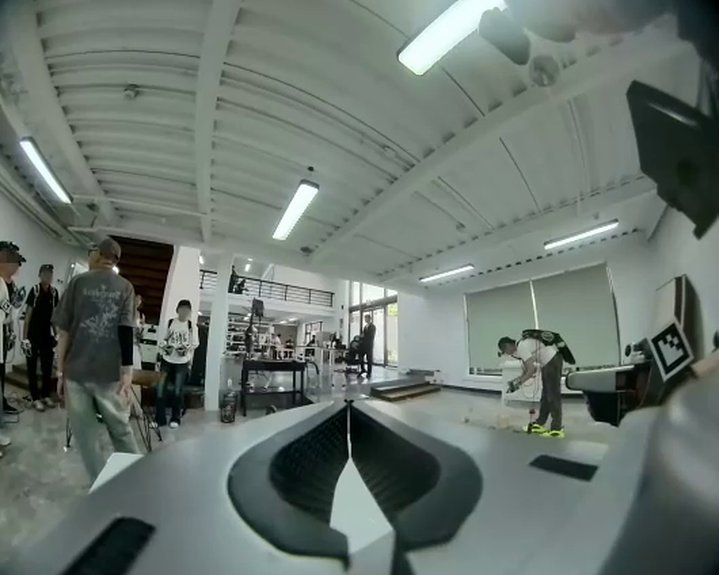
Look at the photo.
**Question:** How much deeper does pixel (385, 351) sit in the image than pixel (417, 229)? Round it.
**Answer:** 3.2 m.

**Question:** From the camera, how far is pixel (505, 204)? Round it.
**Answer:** 2.3 m.

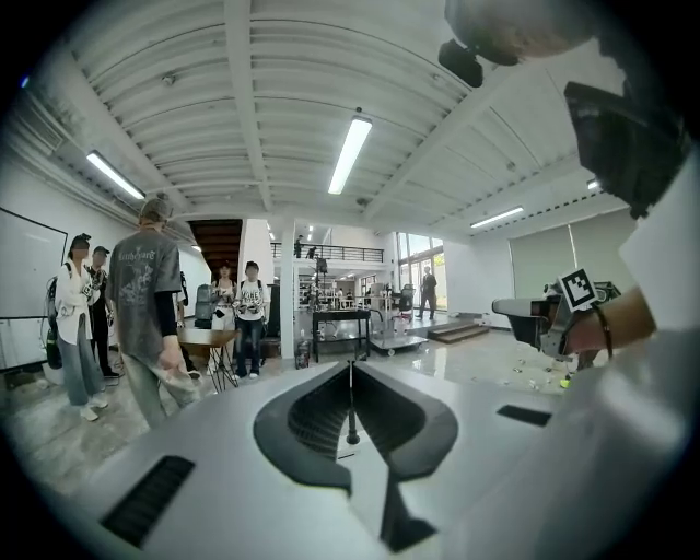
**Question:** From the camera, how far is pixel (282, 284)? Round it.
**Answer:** 2.8 m.

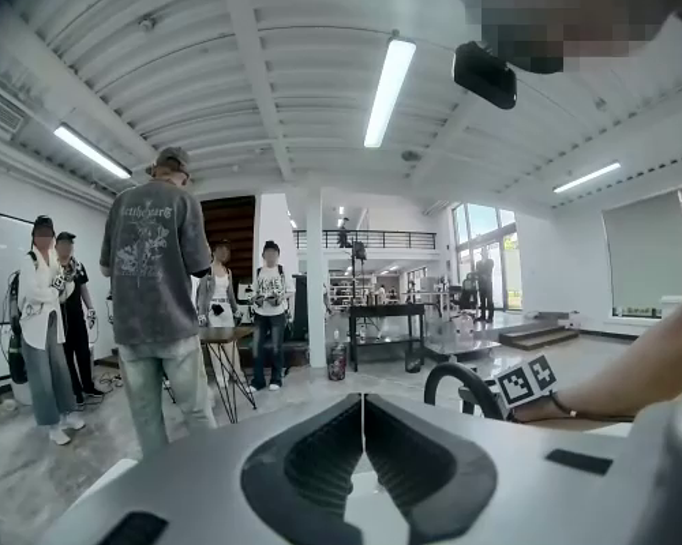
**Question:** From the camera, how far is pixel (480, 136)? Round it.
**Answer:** 2.0 m.

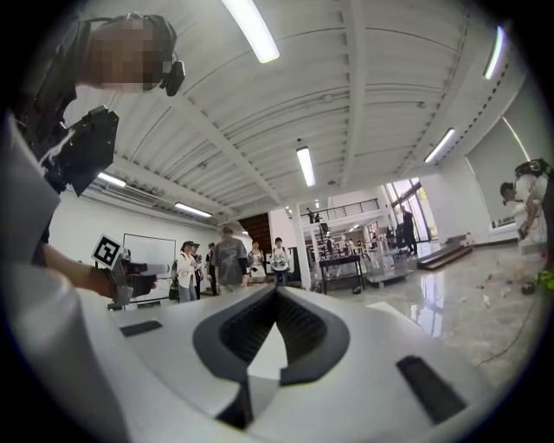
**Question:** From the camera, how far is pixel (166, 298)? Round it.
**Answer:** 2.2 m.

